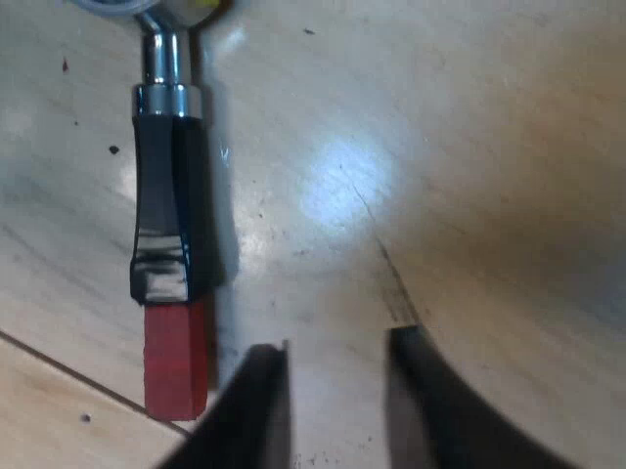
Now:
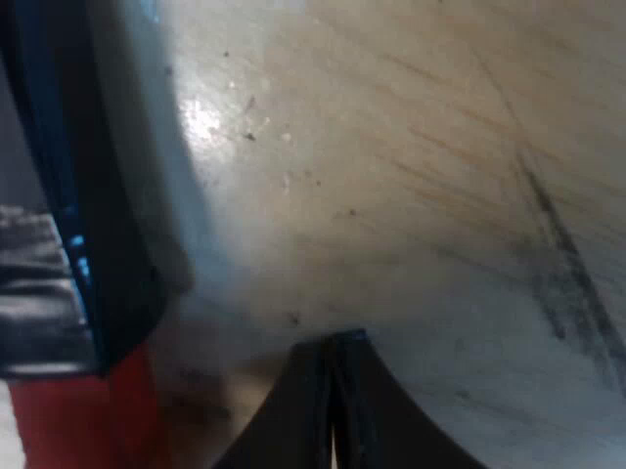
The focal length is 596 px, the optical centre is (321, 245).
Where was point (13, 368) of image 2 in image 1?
[149, 297]
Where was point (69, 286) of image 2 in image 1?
[180, 265]
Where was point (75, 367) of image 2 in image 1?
[177, 299]
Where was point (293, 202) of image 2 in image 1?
[276, 246]
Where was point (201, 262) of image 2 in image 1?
[232, 272]
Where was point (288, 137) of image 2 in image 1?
[275, 217]
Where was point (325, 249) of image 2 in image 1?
[289, 269]
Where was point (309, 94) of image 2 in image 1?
[287, 199]
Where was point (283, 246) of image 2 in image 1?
[270, 267]
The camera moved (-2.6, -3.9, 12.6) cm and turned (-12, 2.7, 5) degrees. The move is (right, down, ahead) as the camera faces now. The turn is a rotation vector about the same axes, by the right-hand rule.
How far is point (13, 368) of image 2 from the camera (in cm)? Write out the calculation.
Same point in image 1: (149, 297)
Lens distortion: small
Corrected for the turn = (149, 297) rotated by (12, -2.7, -5) degrees = (118, 188)
Parallax in y = 188 - 368 = -180 px
Pixels from centre = 188 - 245 = -57 px
Depth = (focal length * move down - pixels from centre * move ahead) / parallax = (596 * (-3.9) - (-57) * 12.6) / (-180) = (-2324.4 - (-718.2)) / (-180) = -1606.2 / (-180) = 8.9 cm
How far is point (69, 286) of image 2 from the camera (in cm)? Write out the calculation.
Same point in image 1: (180, 265)
Lens distortion: small
Corrected for the turn = (180, 265) rotated by (12, -2.7, -5) degrees = (145, 153)
Parallax in y = 153 - 286 = -133 px
Pixels from centre = 153 - 245 = -92 px
Depth = (focal length * move down - pixels from centre * move ahead) / parallax = (596 * (-3.9) - (-92) * 12.6) / (-133) = (-2324.4 - (-1159.2)) / (-133) = -1165.2 / (-133) = 8.8 cm
